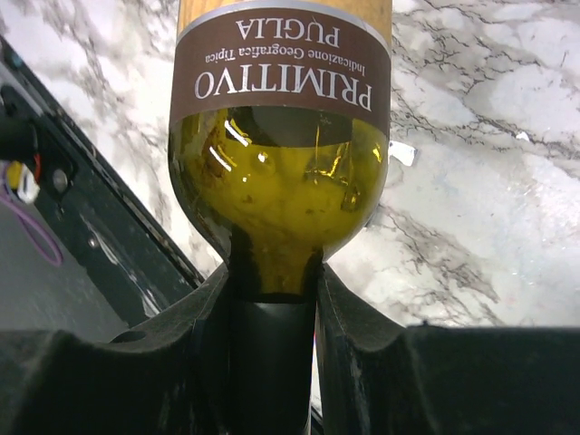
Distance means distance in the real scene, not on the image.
range pixel (283, 178) to pixel (532, 410) - 0.074 metres
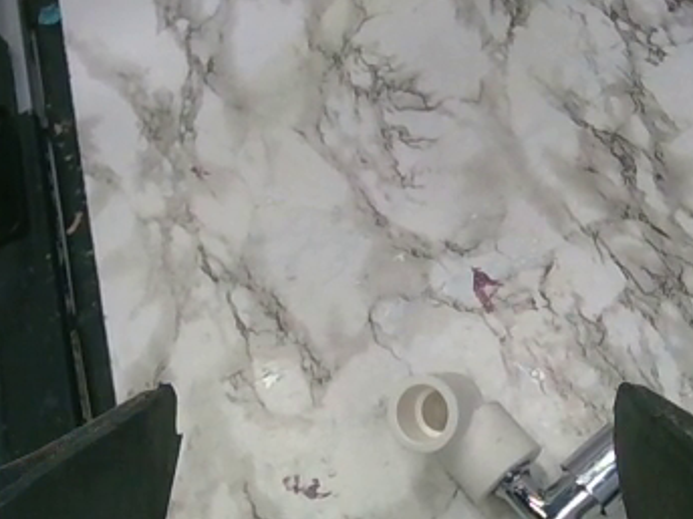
range pixel (1, 445) to pixel (87, 123) - 0.226 metres
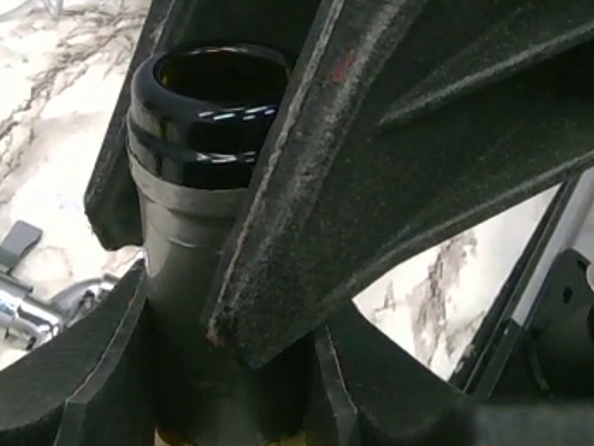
range pixel (324, 11) to pixel (90, 250) - 0.329 metres
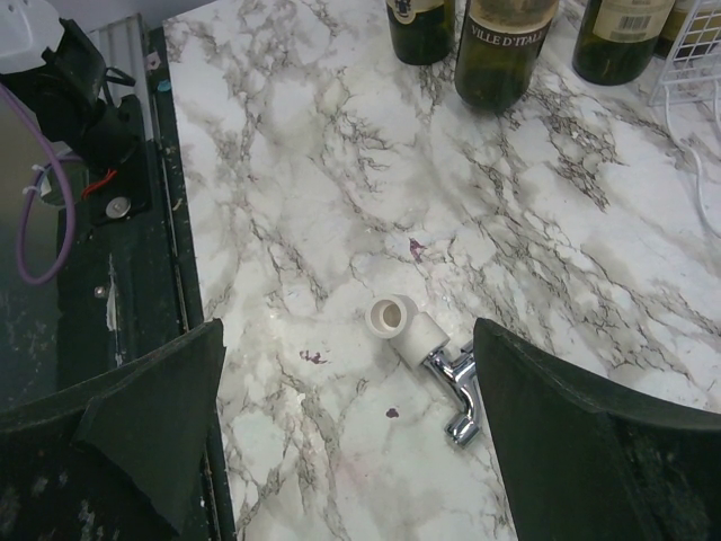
range pixel (464, 85) to pixel (59, 422) - 0.435 metres
